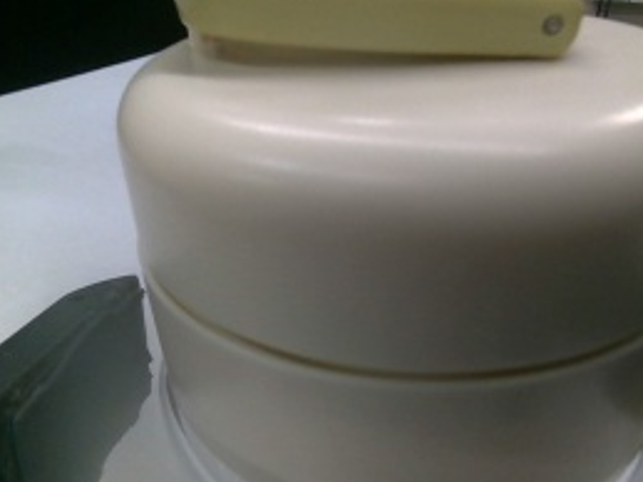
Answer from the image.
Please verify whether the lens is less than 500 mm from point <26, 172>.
yes
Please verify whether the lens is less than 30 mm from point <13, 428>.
no
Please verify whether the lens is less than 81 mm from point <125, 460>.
no
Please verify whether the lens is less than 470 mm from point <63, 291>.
yes
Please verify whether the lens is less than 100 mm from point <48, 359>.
yes
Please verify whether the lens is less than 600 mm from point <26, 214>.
yes
